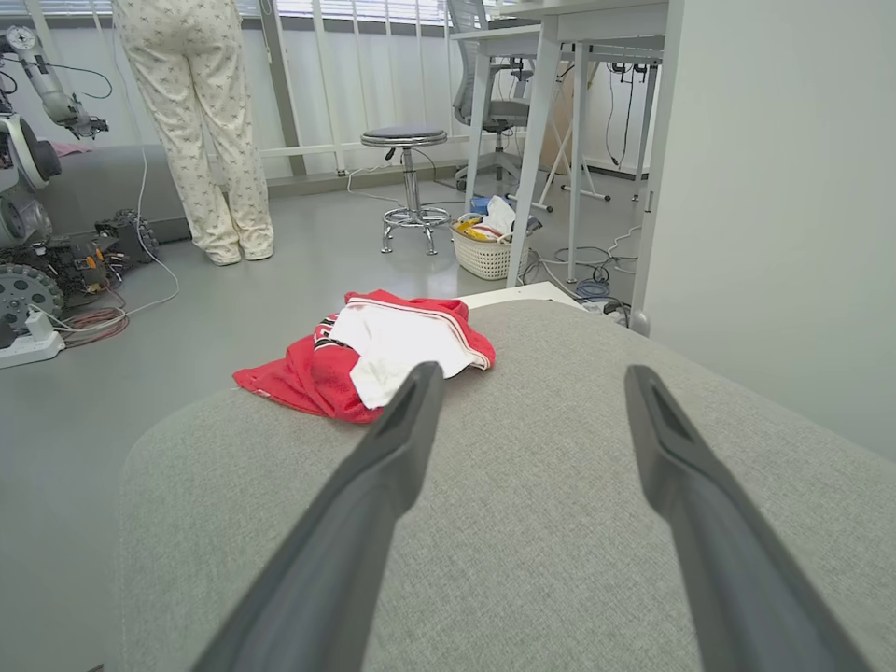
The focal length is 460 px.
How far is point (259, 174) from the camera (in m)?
1.662
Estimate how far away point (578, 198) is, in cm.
148.7
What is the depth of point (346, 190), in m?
2.896
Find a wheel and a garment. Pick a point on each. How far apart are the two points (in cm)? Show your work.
Wheel: pixel (9, 287), depth ≈ 121.0 cm
Garment: pixel (179, 34), depth ≈ 123.3 cm
Offset in the image plane ≈ 85.4 cm
Depth offset = 123.3 - 121.0 = 2.3 cm
Distance = √(offset in the image plane² + depth offset²) = √(85.4² + 2.3²) = 85.4 cm
